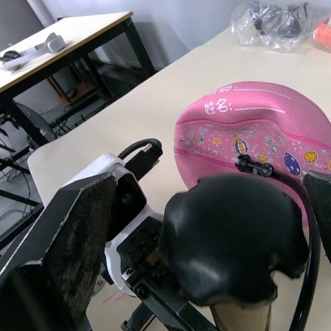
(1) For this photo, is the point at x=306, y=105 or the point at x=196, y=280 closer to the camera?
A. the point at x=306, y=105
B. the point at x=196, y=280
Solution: B
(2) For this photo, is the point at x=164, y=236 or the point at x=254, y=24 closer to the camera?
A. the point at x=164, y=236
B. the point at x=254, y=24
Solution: A
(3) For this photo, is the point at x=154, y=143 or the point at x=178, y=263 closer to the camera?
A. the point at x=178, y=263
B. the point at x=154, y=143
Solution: A
